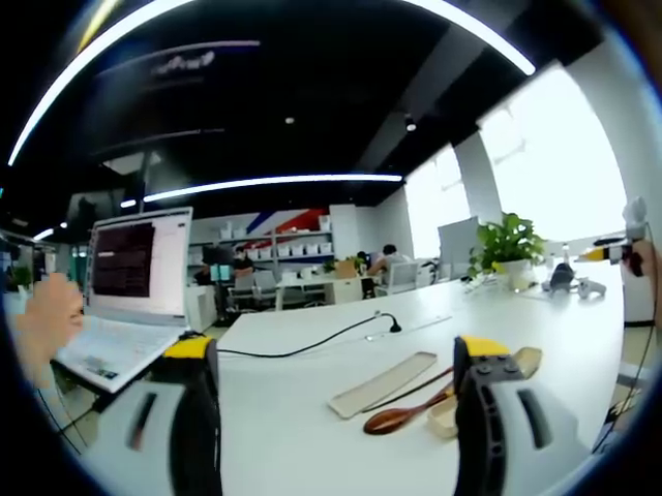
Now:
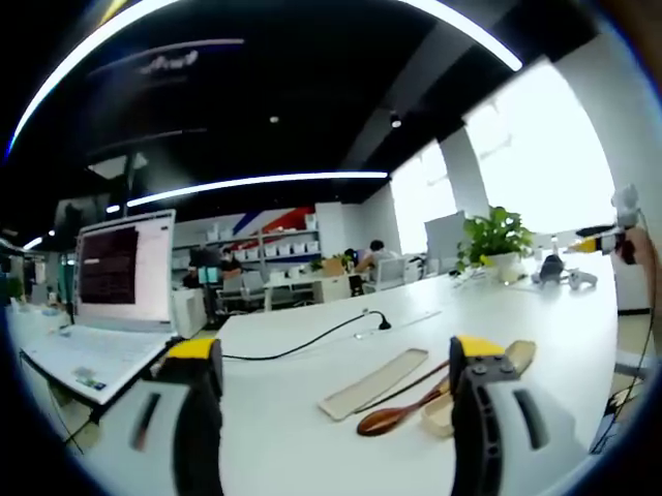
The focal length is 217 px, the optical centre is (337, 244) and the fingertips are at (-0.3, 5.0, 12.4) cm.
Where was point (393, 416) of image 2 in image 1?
[400, 417]
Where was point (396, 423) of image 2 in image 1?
[402, 423]
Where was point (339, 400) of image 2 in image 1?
[348, 399]
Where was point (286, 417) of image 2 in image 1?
[294, 414]
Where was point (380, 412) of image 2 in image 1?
[387, 412]
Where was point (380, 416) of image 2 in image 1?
[387, 416]
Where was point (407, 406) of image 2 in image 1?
[414, 407]
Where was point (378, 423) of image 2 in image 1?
[384, 422]
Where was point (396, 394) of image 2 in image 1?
[404, 395]
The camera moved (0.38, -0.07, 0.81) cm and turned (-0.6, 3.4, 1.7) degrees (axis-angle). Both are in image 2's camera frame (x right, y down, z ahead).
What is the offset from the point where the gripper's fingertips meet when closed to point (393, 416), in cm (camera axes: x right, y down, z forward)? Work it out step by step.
In image 1: (400, 417)
Lens distortion: too large to triangulate
Depth ≈ 19.9 cm
Right of the camera ≈ 7.0 cm
Down from the camera ≈ 21.4 cm
From the fingertips = (right, down, depth) − fingertips = (7.0, 21.4, 19.9) − (-0.3, 5.0, 12.4) = (7.3, 16.4, 7.5) cm
Between the fingers? no
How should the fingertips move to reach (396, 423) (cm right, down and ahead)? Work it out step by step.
In image 1: (402, 423)
Lens distortion: too large to triangulate
Depth ≈ 19.2 cm
Right of the camera ≈ 7.3 cm
Down from the camera ≈ 22.1 cm
From the fingertips = (right, down, depth) − fingertips = (7.3, 22.1, 19.2) − (-0.3, 5.0, 12.4) = (7.6, 17.1, 6.8) cm
Between the fingers? no
